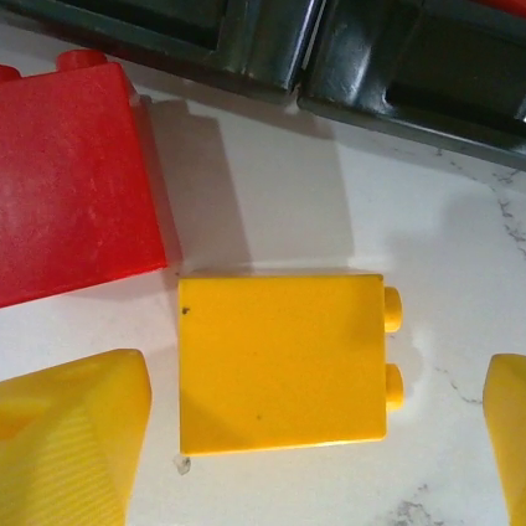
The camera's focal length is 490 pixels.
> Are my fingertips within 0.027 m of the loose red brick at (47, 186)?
Nope
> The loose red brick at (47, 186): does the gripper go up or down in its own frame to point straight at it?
Up
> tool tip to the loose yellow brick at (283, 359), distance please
0.010 m
